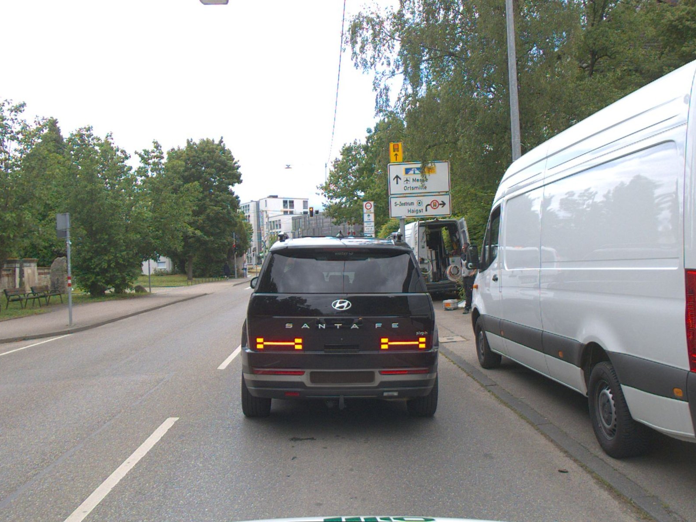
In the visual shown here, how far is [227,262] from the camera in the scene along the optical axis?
7207 centimetres

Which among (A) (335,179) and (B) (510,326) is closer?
(B) (510,326)

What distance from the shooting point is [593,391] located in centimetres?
575

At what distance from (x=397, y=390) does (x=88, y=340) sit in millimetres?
11511

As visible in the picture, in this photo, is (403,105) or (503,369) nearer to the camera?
(503,369)

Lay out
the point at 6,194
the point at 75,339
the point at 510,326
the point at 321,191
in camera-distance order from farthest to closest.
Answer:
the point at 321,191 → the point at 6,194 → the point at 75,339 → the point at 510,326

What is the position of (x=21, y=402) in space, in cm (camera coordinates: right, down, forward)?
(-375, 155, 805)

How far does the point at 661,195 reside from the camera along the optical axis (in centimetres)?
452

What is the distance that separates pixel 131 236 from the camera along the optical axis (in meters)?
31.9

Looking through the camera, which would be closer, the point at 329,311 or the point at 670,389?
the point at 670,389

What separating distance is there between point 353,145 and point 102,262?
3494 cm

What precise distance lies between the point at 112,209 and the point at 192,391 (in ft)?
82.3

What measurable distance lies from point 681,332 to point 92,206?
30132 mm

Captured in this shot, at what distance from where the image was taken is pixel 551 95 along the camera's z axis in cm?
1816

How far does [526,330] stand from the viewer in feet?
24.8

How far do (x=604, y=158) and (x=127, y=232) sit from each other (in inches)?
1170

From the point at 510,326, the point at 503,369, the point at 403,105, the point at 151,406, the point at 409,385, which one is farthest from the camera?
the point at 403,105

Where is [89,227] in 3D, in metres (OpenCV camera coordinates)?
(-11.82, -1.46, 32.01)

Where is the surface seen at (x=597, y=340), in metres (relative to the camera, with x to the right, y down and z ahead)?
(1.93, 0.59, 5.48)

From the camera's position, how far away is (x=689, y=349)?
13.8ft

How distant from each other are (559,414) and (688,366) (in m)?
2.64

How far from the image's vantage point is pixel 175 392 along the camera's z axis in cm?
818

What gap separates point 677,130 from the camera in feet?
14.3
